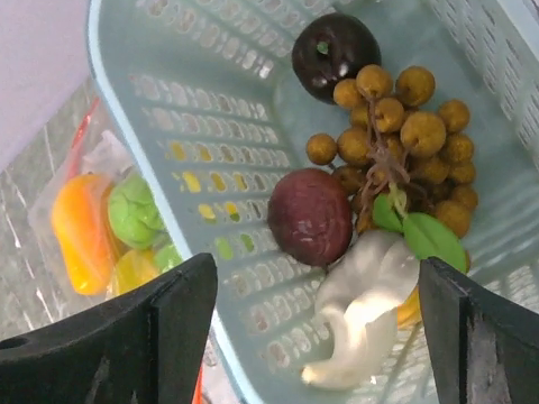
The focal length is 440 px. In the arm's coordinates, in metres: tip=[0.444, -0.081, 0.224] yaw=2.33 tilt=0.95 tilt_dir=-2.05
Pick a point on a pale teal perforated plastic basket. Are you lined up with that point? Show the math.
Pale teal perforated plastic basket: pixel (194, 24)
Spot straight below the gripper: (402, 241)
Gap right in the image ~ -0.141 m
Gap up in the image ~ 0.139 m
Image right, in the arm's axes = (cos(yaw), sin(yaw)) = (cos(2.33), sin(2.33)) = (-0.688, 0.725)
Image up, in the arm's axes = (-sin(yaw), cos(yaw)) = (-0.725, -0.688)
Move = gap right * image right + gap up * image up = -0.141 * (-0.688, 0.725) + 0.139 * (-0.725, -0.688) = (-0.004, -0.198) m
Target = tip + move = (0.444, -0.081) + (-0.004, -0.198) = (0.440, -0.279) m
Length of the move = sqrt((-0.004)**2 + (-0.198)**2) = 0.198 m
Lined up (within 0.02 m)? 0.198 >= 0.02, so no
